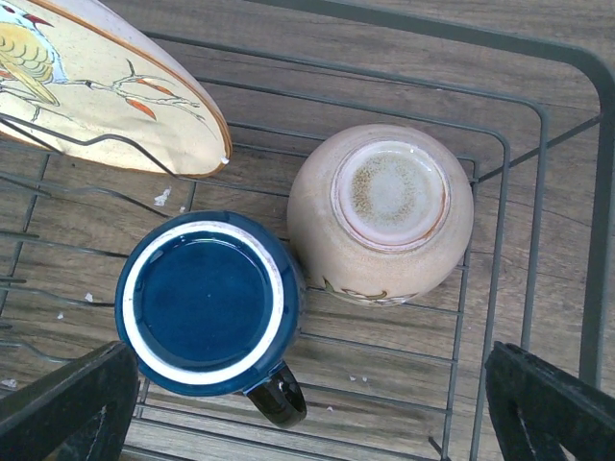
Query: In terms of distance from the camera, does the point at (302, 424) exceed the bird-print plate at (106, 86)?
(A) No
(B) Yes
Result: B
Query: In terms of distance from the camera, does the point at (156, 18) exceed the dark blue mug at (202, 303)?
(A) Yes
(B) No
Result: A
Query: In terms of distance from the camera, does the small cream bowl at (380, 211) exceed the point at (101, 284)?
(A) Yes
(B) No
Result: B
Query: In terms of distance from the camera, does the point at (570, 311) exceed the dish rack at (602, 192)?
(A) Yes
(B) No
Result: A
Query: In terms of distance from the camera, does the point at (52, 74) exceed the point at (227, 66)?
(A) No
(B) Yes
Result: A
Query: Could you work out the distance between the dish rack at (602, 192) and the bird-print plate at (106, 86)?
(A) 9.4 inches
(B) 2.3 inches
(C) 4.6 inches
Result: A
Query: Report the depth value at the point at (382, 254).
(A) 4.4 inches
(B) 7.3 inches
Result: B
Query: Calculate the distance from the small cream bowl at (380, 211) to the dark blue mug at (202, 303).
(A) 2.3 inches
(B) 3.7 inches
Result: B
